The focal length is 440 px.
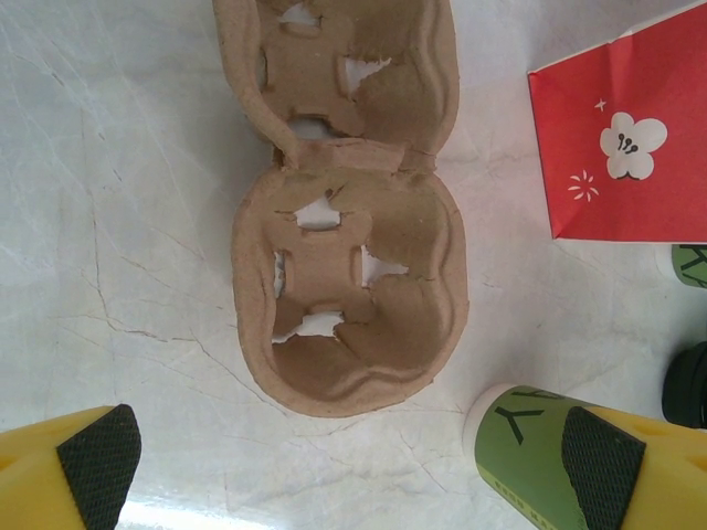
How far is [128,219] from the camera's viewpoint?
176 millimetres

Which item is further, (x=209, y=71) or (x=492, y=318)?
(x=492, y=318)

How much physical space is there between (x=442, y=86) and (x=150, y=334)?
16.3 cm

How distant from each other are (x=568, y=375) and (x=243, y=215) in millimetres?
271

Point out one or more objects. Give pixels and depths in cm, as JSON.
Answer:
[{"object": "brown moulded-pulp two-cup carrier", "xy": [343, 287], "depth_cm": 22.1}]

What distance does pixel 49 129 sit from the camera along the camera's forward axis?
0.161 m

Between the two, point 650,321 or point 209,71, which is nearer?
point 209,71

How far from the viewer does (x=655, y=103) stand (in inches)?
8.27

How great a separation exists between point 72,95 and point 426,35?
5.68 inches

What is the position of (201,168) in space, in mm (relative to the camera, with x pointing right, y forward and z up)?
(-63, 187, 42)

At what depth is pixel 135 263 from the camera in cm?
17.8

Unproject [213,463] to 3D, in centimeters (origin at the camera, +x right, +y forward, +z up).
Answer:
(-6.2, 20.0, -9.2)

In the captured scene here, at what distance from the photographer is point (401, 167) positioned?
7.14 inches

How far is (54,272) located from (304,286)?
0.338 ft

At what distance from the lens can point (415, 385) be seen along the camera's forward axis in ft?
0.629

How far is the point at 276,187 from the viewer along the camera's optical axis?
0.522ft

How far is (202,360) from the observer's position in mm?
194

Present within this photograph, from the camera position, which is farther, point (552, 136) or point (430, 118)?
point (552, 136)
